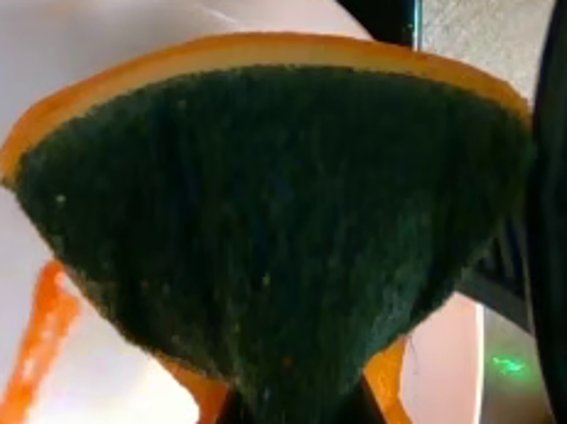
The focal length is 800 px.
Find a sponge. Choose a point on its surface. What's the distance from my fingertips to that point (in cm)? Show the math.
Where the fingertips would meet: at (297, 413), depth ≈ 9.5 cm
Sponge: at (263, 182), depth ≈ 7.5 cm
Ahead = object depth - fingertip depth = 7.5 - 9.5 = -2.0 cm
Right of the fingertips ≈ -0.3 cm
Down from the fingertips ≈ -2.9 cm
Straight-line distance = √(ahead² + right² + down²) = √((-2.0)² + (-0.3)² + (-2.9)²) = 3.5 cm
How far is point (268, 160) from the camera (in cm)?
7.5
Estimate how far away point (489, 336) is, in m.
0.29
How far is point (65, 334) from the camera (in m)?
0.15
